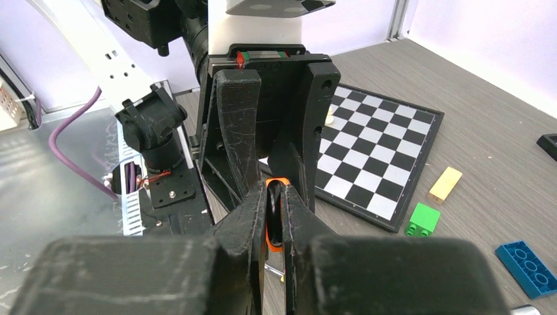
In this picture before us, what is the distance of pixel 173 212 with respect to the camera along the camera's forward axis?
17.72 inches

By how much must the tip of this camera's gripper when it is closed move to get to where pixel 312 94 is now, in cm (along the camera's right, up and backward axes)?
(2.3, 5.5, -2.1)

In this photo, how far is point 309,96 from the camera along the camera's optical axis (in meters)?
0.170

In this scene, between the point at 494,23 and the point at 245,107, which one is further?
the point at 494,23

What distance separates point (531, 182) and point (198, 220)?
545mm

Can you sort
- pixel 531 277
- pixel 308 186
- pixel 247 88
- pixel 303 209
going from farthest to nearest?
pixel 531 277 → pixel 308 186 → pixel 247 88 → pixel 303 209

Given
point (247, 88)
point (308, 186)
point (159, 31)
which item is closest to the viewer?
point (247, 88)

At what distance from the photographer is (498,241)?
39.8 centimetres

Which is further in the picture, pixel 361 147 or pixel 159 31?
pixel 361 147

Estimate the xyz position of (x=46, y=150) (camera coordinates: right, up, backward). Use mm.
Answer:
(-469, 16, -563)

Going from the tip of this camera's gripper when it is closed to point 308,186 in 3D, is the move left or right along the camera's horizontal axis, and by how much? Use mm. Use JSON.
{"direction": "right", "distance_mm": 22}

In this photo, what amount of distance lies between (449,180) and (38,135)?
807mm

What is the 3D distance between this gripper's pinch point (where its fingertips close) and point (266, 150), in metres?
0.077

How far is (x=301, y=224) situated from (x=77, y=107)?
2.518ft

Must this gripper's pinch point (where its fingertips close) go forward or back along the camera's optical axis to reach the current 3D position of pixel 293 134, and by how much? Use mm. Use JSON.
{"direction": "forward", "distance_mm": 42}

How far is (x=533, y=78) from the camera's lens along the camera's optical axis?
0.610m

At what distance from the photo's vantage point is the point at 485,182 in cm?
46.9

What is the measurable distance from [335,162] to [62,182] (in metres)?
0.487

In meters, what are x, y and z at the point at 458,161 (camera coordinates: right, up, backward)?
(0.319, -0.005, -0.505)

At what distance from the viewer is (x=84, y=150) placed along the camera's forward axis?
0.558 m

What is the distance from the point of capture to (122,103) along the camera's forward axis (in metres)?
0.394

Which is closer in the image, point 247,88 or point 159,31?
point 247,88

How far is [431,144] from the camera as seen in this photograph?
0.509 metres

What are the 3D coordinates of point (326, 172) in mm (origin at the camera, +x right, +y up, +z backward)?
(77, -24, -471)

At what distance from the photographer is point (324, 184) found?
1.492 feet

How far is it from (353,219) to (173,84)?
561mm

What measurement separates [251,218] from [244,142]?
76 millimetres
